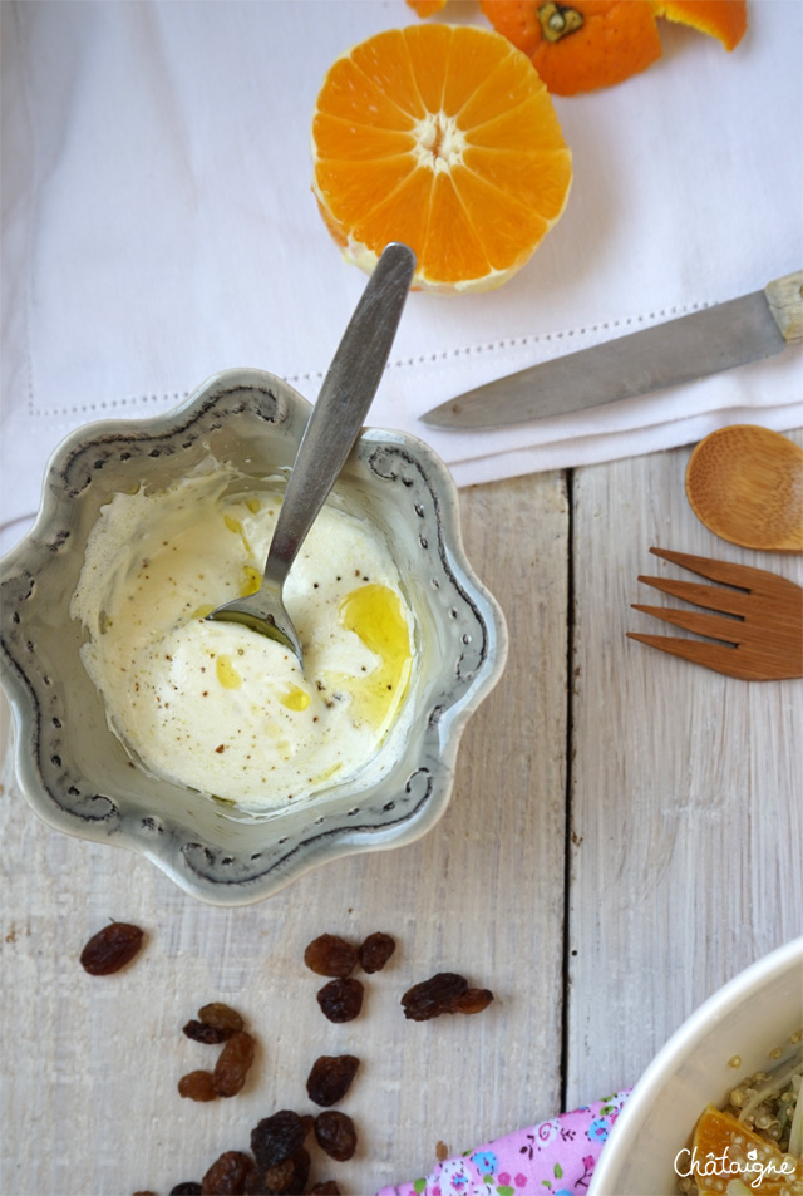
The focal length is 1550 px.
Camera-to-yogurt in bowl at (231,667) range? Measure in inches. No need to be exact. The camera is 17 in from the yogurt in bowl at (231,667).
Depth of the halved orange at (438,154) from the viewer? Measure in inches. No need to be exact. Close to 18 in.
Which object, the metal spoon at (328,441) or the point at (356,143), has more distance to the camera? It would be the point at (356,143).
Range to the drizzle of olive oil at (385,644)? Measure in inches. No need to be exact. Roughly 17 in.
